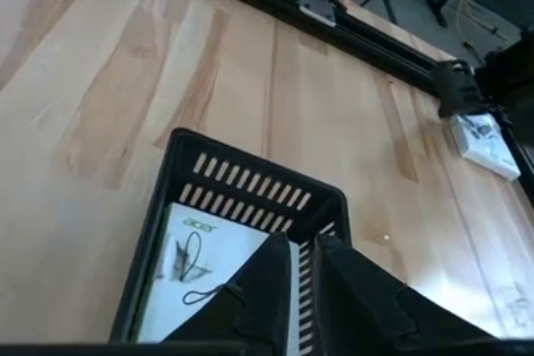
Compared with the fingertips, the white card at [194, 266] sits off to the side by 50 millimeters to the left.
The remaining forward travel before the fingers are even with the white card at [194, 266] is 103 millimeters.
As shown by the wrist cam, the gripper reaches the white card at [194, 266] in aim by moving down.
